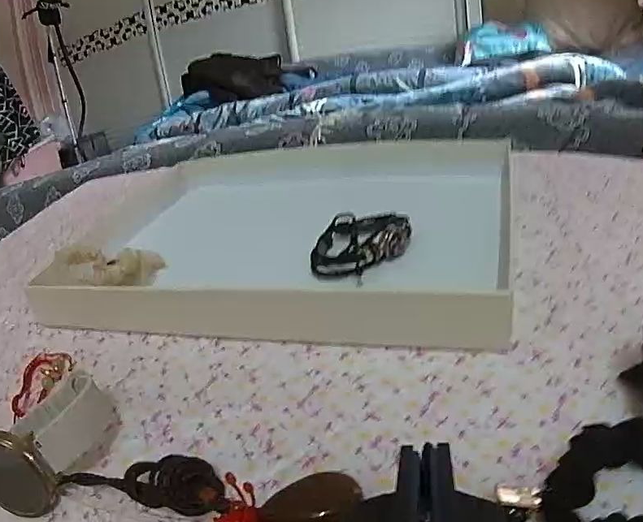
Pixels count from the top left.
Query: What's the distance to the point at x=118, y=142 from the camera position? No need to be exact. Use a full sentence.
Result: The camera sees the point at x=118, y=142 at a depth of 341 cm.
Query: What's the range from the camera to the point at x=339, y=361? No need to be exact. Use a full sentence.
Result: Along the camera's viewing axis, the point at x=339, y=361 is 24 cm out.
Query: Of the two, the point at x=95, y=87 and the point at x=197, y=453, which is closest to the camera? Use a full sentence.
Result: Of the two, the point at x=95, y=87 and the point at x=197, y=453, the one nearest the camera is the point at x=197, y=453.
